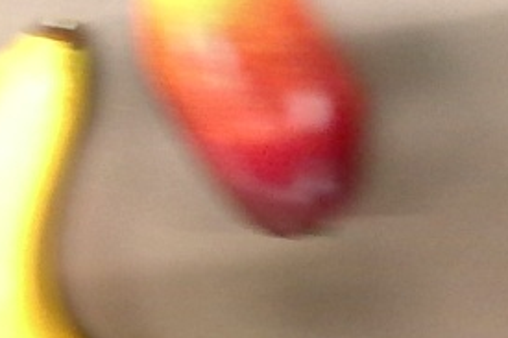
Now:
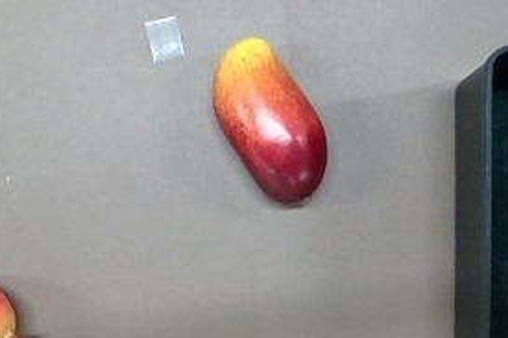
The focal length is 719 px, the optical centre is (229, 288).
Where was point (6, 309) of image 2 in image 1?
out of view
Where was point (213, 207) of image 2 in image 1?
[161, 222]
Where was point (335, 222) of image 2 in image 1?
[376, 248]
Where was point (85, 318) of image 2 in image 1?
out of view
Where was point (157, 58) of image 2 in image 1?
out of view
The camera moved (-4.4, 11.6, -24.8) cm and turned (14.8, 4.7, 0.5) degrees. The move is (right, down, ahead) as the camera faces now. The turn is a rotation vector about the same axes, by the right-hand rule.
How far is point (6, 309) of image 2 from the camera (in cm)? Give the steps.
Same point in image 1: out of view, so can't triangulate
Depth by eye: about 54.5 cm
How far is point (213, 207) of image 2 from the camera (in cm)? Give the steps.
Same point in image 1: (161, 222)
Lens distortion: small
Without the rotation = (161, 222) rotated by (-14.8, -4.7, -0.5) degrees = (100, 410)
Parallax in y = 410 - 207 = 203 px
Pixels from centre = 410 - 288 = 122 px
Depth = (focal length * move down - pixels from centre * move ahead) / parallax = (719 * 11.6 - 122 * (-24.8)) / 203 = (8340.4 - (-3025.6)) / 203 = 11366 / 203 = 56.0 cm
